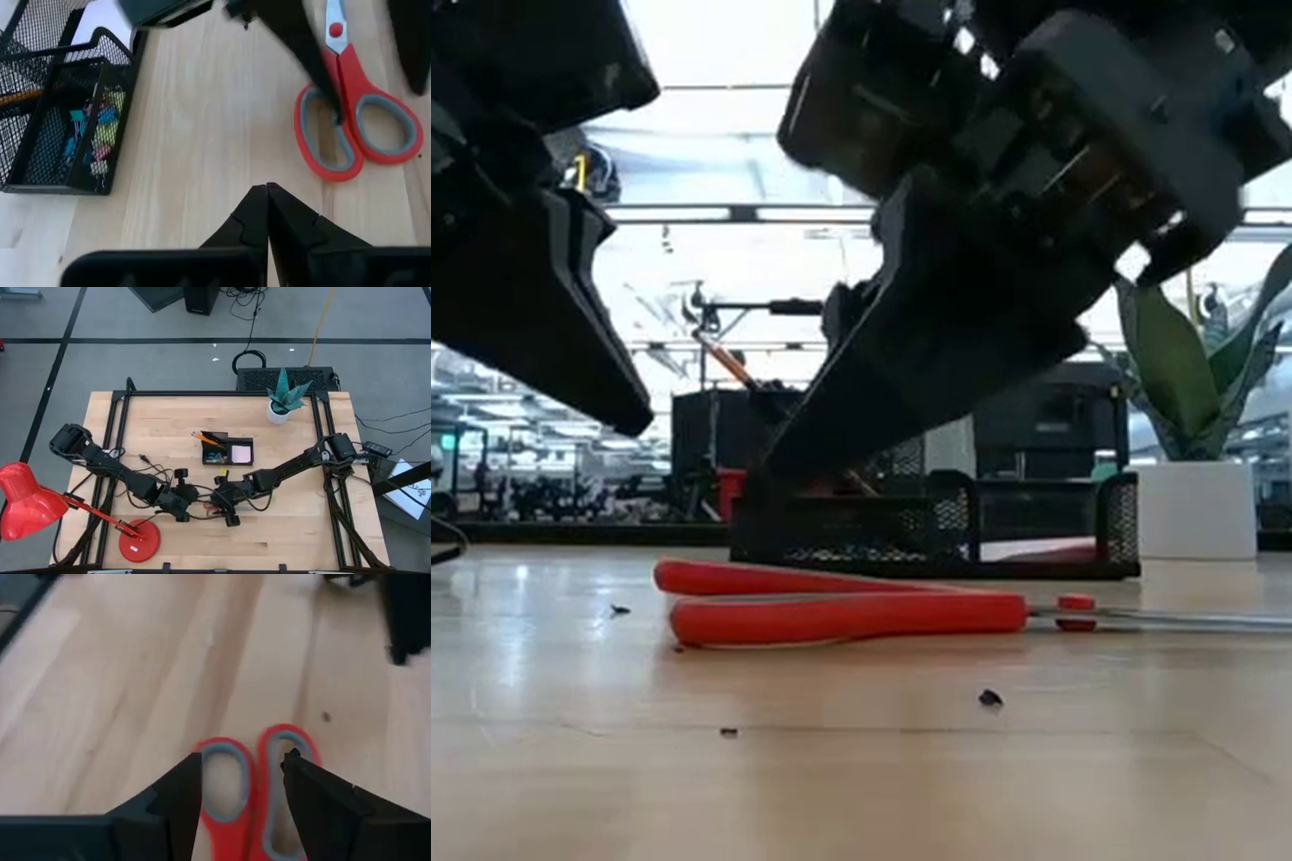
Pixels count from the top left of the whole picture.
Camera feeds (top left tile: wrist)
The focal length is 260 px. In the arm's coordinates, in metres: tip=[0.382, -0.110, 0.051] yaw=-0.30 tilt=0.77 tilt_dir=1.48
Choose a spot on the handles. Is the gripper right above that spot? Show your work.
Handles: at (357, 127)
Going straight down, the gripper lands at: (275, 213)
Error right in the picture ≈ 0.056 m
Error up in the picture ≈ 0.051 m
Picture right, in the arm's axes = (cos(yaw), sin(yaw)) = (cos(-0.30), sin(-0.30)) = (0.955, -0.296)
Picture up, in the arm's axes = (-sin(yaw), cos(yaw)) = (0.296, 0.955)
Move = error right × picture right + error up × picture up = 0.056 × (0.955, -0.296) + 0.051 × (0.296, 0.955) = (0.069, 0.032) m
Goal = tip + move = (0.382, -0.110) + (0.069, 0.032) = (0.451, -0.078) m
Length of the move = √(0.069² + 0.032²) = 0.076 m
Lined up (within 0.02 m)? 0.076 ≥ 0.02, so no
